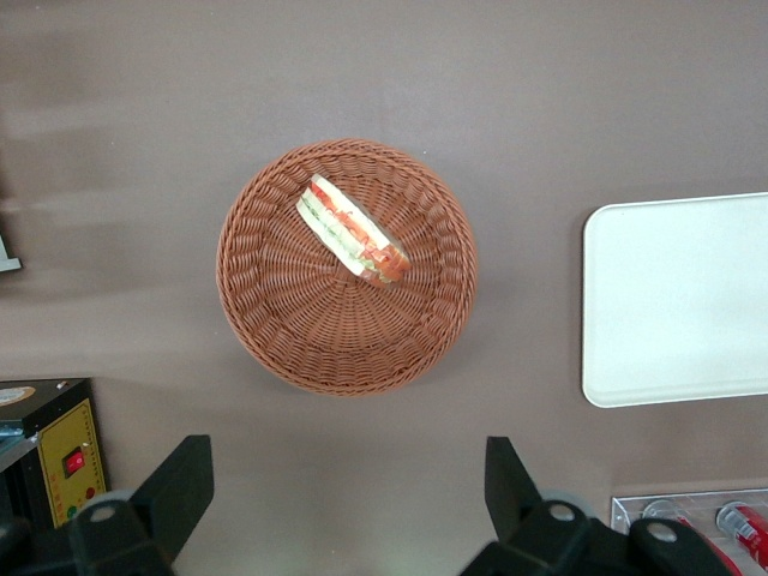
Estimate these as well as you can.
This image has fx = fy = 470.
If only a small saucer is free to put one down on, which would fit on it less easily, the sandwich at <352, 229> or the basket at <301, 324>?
the basket

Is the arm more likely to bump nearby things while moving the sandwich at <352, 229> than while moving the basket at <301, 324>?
no

